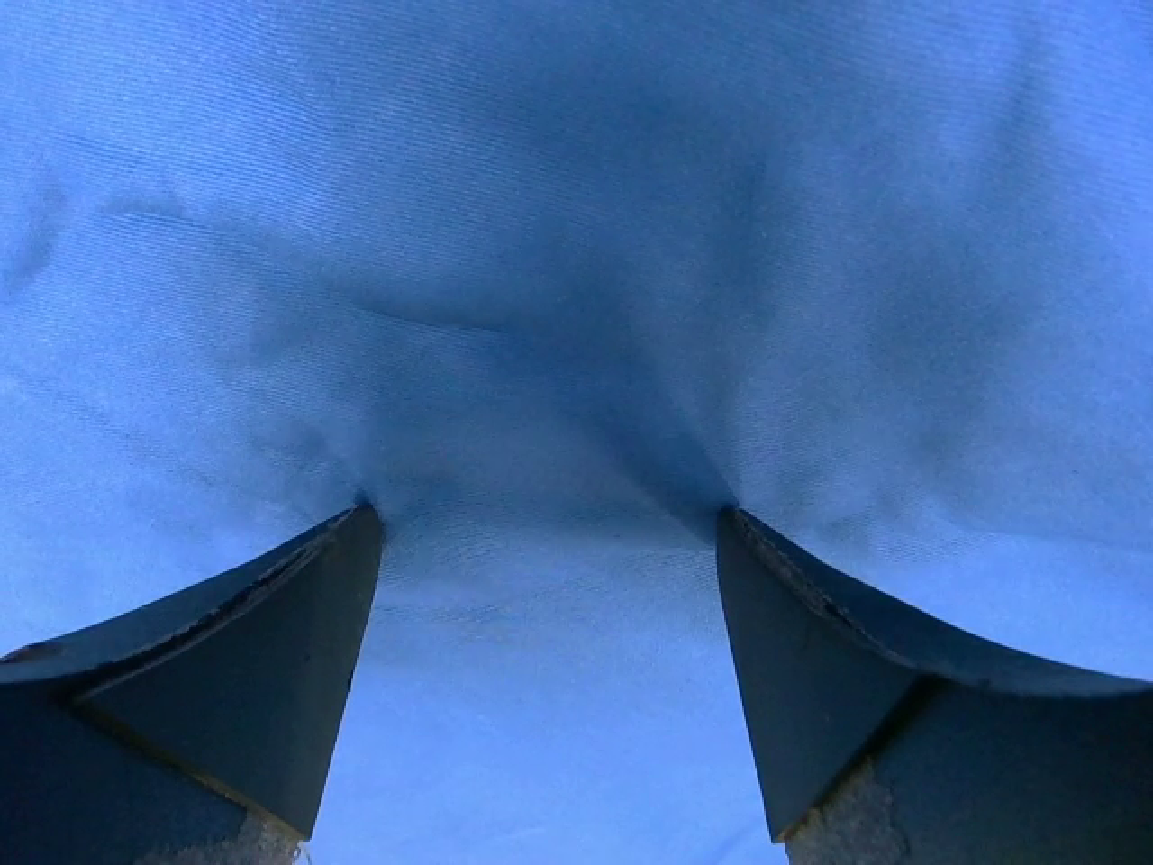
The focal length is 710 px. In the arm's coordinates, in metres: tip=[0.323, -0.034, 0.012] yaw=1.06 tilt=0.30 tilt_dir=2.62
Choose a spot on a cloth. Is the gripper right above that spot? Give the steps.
Cloth: pixel (559, 278)
Going straight down, the gripper lands at: (549, 522)
Gap right in the image: about 0.003 m
Gap up in the image: about 0.056 m
Image right, in the arm's axes = (cos(yaw), sin(yaw)) = (cos(1.06), sin(1.06)) = (0.489, 0.872)
Image up, in the arm's axes = (-sin(yaw), cos(yaw)) = (-0.872, 0.489)
Move = gap right * image right + gap up * image up = 0.003 * (0.489, 0.872) + 0.056 * (-0.872, 0.489) = (-0.047, 0.030) m
Goal = tip + move = (0.323, -0.034) + (-0.047, 0.030) = (0.276, -0.004) m
Distance to move = sqrt((-0.047)^2 + 0.030^2) = 0.056 m
Lined up (within 0.02 m)? 0.056 >= 0.02, so no
